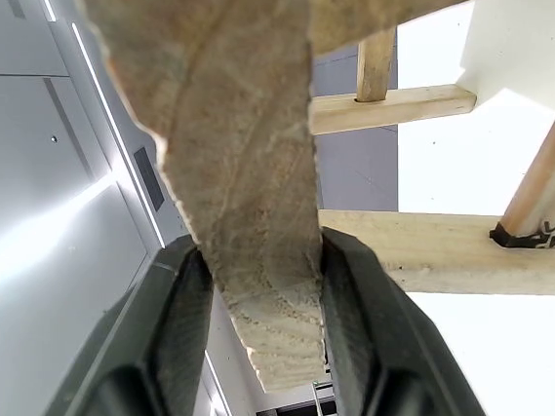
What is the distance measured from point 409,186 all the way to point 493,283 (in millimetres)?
312

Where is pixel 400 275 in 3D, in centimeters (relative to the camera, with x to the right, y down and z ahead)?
(4.5, 2.5, 10.9)

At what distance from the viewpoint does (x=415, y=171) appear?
37.9cm

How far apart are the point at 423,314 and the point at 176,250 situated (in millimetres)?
59

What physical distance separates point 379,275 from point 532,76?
8.88 inches

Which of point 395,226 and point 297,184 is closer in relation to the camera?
point 297,184

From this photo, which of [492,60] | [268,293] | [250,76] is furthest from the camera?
[492,60]

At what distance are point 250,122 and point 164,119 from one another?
1.8 cm

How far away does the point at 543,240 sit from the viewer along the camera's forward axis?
0.368 feet

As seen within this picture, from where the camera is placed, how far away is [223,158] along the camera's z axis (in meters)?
0.067

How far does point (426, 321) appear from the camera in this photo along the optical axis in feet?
0.201

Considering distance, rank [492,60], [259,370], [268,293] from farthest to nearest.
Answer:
[492,60] → [259,370] → [268,293]

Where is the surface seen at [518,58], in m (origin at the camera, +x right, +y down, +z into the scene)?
(0.166, -0.103, 0.211)

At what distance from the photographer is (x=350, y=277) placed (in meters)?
0.068

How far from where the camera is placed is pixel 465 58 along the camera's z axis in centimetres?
25.9

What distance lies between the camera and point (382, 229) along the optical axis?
0.124 m

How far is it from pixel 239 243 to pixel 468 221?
103 millimetres

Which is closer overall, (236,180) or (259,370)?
(236,180)

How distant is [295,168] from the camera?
0.228 ft

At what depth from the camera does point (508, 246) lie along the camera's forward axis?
0.114m

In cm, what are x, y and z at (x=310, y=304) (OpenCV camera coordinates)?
(1.1, 3.1, 9.5)

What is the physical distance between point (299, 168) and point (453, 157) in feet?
0.948

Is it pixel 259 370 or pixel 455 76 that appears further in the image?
pixel 455 76
